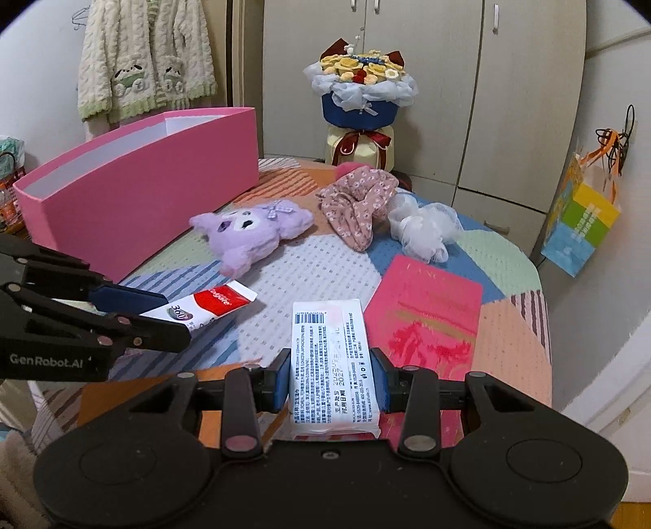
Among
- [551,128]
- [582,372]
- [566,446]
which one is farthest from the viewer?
[551,128]

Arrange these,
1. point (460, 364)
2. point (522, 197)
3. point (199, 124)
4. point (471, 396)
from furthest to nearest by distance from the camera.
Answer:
1. point (522, 197)
2. point (199, 124)
3. point (460, 364)
4. point (471, 396)

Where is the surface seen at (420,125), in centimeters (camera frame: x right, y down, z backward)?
(28.2, -49.3, -81.3)

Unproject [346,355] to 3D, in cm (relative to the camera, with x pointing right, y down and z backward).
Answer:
(0.8, 3.2, -13.6)

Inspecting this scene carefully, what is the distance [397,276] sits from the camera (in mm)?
256

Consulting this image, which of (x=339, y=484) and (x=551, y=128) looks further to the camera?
(x=551, y=128)

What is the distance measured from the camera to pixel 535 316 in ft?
0.79

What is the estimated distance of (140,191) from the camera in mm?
230

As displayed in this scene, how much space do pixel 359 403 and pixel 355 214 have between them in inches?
7.49

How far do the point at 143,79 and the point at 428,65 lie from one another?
0.93m

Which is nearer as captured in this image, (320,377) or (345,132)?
(320,377)

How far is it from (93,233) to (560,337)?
0.88 m

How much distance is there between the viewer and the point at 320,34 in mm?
711

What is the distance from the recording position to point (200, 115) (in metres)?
0.37

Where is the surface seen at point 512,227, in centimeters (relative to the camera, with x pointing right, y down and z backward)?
(63.4, -20.0, -90.0)

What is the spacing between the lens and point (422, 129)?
819mm

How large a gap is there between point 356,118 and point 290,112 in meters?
0.38

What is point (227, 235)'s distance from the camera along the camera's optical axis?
0.814 feet

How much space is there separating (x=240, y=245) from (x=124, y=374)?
137 millimetres

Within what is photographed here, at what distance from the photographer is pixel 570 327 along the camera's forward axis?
1.773 feet

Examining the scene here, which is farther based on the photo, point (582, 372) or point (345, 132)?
point (345, 132)

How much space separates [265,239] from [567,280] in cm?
77.6

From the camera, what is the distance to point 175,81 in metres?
0.83
